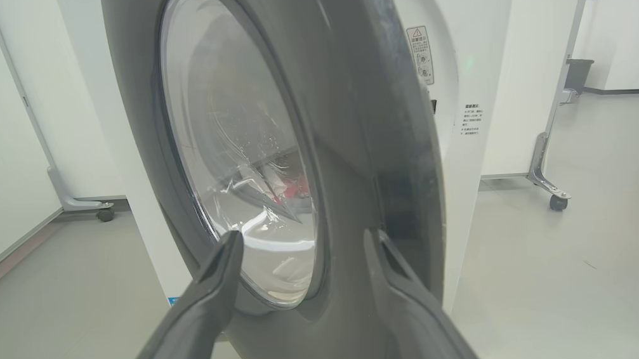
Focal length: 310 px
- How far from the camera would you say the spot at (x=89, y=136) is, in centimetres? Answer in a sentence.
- The spot at (x=89, y=136) is at a depth of 98.8 cm.
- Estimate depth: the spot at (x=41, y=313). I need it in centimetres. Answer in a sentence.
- The spot at (x=41, y=313) sits 68.0 cm from the camera.
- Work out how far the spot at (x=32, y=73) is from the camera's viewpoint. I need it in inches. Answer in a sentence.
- The distance from the camera to the spot at (x=32, y=73) is 35.4 in.
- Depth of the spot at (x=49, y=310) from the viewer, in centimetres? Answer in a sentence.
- Looking through the camera, the spot at (x=49, y=310) is about 69.1 cm away.
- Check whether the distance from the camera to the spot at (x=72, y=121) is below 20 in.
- no
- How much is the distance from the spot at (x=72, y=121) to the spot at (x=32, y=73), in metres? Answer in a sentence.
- The spot at (x=72, y=121) and the spot at (x=32, y=73) sit about 0.174 m from each other.
